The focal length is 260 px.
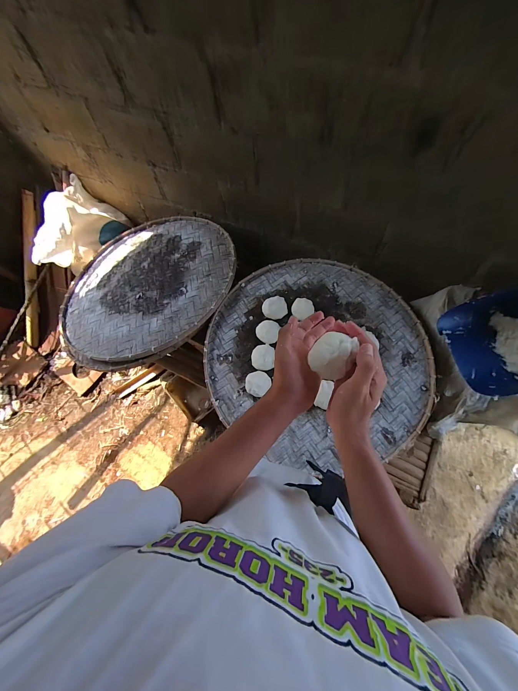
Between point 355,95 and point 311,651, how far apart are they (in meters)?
0.91

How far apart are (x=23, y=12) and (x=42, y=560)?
4.169ft

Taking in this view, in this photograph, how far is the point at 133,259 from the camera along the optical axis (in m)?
1.04

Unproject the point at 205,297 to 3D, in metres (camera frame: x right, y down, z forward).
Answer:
(-0.188, -0.170, 0.903)

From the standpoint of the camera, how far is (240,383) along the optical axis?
798 millimetres

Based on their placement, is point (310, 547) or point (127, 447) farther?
point (127, 447)

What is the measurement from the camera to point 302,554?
23.2 centimetres

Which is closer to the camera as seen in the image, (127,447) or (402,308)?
(402,308)

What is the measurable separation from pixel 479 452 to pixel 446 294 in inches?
38.85

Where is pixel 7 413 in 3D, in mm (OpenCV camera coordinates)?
(-1432, 386, 1458)

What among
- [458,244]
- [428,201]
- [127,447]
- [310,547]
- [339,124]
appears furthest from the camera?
[127,447]

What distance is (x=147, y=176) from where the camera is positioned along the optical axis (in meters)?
1.07

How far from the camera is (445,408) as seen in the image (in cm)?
88.7

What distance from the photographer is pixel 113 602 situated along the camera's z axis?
158 millimetres

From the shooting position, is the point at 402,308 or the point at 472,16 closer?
the point at 472,16

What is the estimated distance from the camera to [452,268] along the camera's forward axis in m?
0.90

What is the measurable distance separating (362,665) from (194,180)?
1.23 m

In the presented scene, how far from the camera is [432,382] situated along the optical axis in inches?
31.17

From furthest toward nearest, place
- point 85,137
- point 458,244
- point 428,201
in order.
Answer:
point 85,137, point 458,244, point 428,201

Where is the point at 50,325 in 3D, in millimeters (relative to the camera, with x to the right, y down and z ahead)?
(-1296, -123, 1594)

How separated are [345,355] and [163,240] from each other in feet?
3.31

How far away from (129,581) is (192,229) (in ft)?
3.81

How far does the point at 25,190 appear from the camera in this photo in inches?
51.96
